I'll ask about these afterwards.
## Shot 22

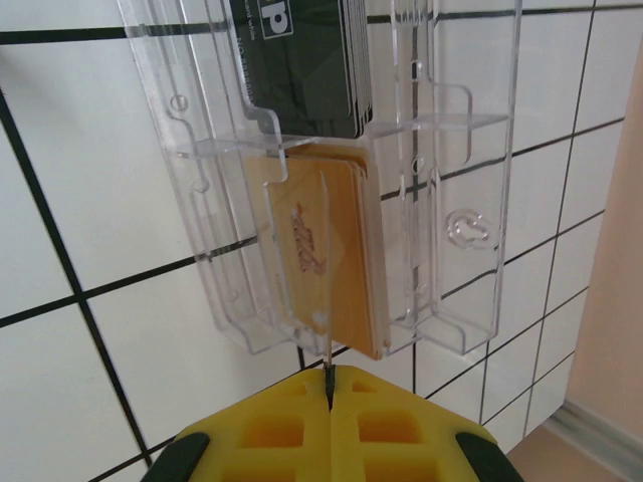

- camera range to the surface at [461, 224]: 30 cm.
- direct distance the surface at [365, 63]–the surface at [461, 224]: 21 cm.
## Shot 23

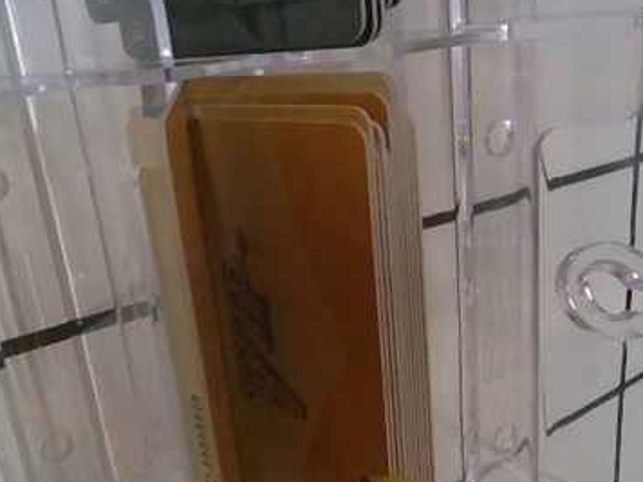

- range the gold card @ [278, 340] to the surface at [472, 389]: 15 cm.
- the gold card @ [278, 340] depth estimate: 11 cm.
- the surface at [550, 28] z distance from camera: 24 cm.
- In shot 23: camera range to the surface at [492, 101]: 22 cm.
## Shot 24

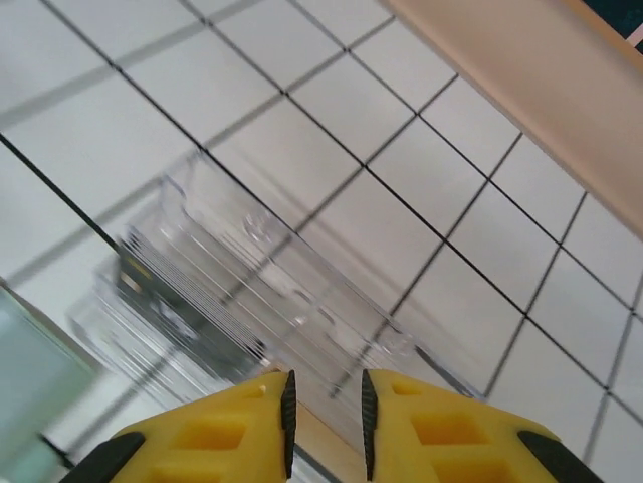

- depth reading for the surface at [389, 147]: 38 cm.
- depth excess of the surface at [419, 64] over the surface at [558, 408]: 11 cm.
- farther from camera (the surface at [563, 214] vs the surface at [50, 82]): The surface at [563, 214].
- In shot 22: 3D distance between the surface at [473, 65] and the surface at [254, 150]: 18 cm.
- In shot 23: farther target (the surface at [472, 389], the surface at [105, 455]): The surface at [472, 389].
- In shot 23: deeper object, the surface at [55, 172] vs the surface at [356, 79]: The surface at [55, 172].
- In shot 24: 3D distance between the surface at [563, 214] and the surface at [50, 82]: 49 cm.
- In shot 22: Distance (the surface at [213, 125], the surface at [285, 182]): 5 cm.
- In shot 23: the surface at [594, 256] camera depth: 28 cm.
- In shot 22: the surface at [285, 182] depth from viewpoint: 16 cm.
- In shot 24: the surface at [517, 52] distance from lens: 43 cm.
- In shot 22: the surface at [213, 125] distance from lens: 18 cm.
